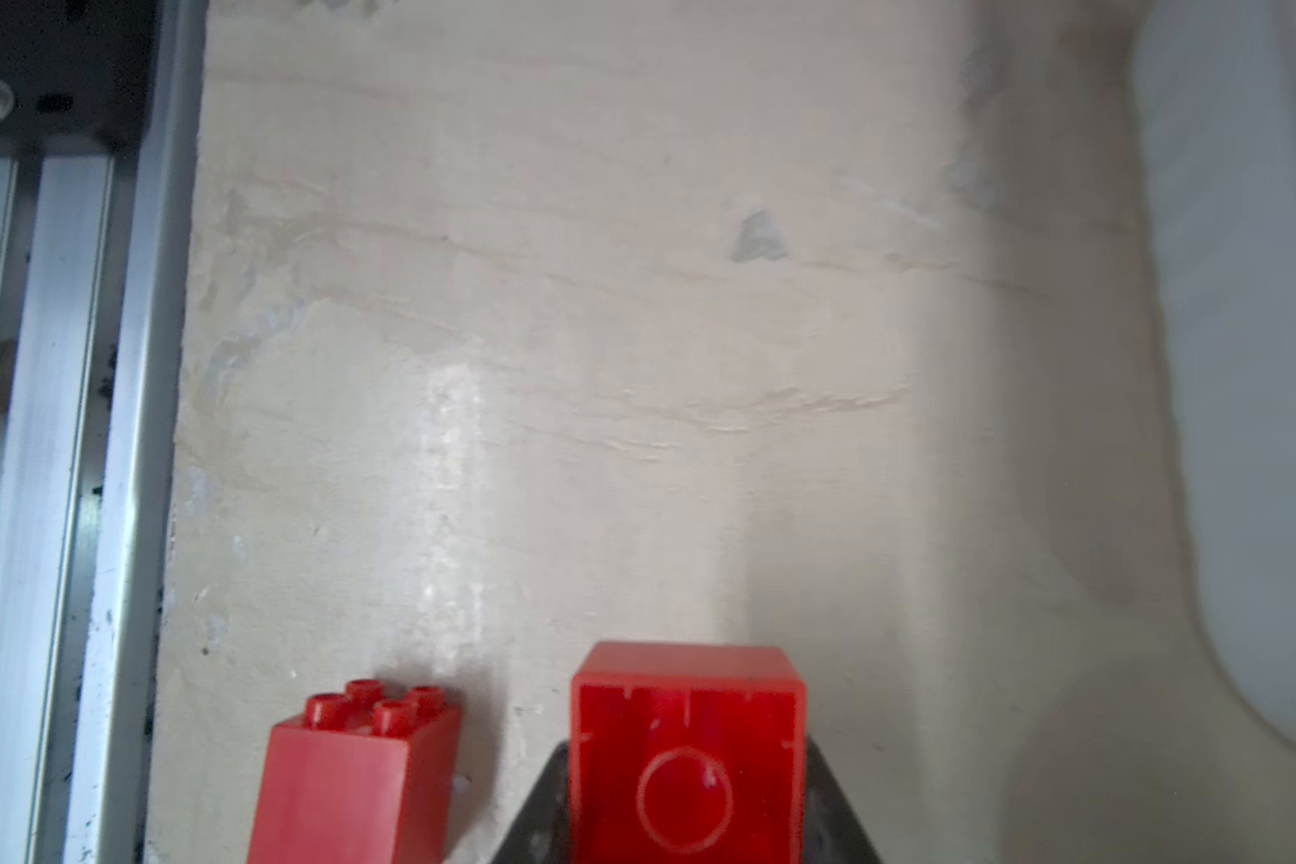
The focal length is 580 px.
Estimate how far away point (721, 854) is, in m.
0.080
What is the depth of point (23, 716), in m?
0.161
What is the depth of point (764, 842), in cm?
8.0
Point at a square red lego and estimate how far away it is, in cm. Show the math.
Location: (688, 719)
Endpoints: (572, 808), (802, 813)
Size in the image = √((802 - 572)² + (813 - 808)²) = 230 px
True size ≈ 3.2 cm
Depth = focal length · true size / size in the image = 580 · 3.2 / 230 = 8.1 cm
